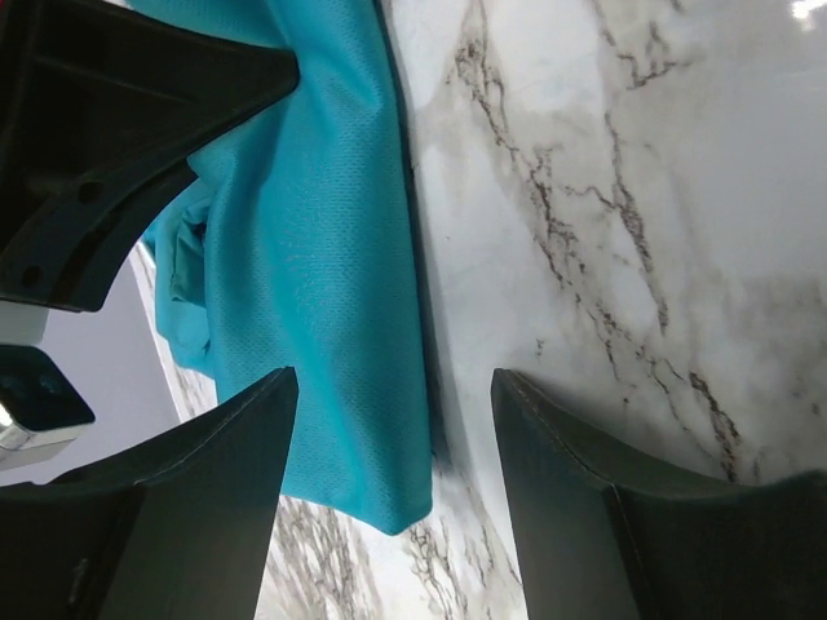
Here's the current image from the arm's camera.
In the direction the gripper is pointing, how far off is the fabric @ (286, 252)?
0.047 meters ahead.
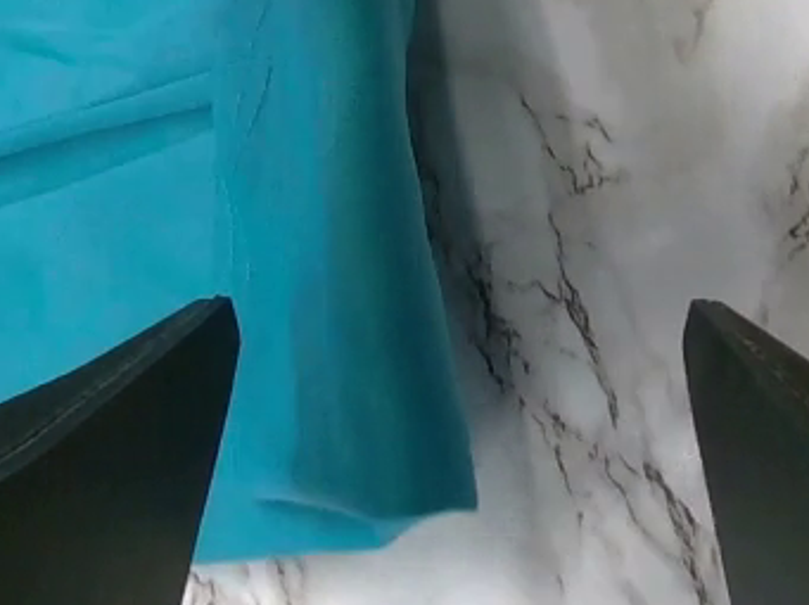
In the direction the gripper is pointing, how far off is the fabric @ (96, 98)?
0.109 meters ahead.
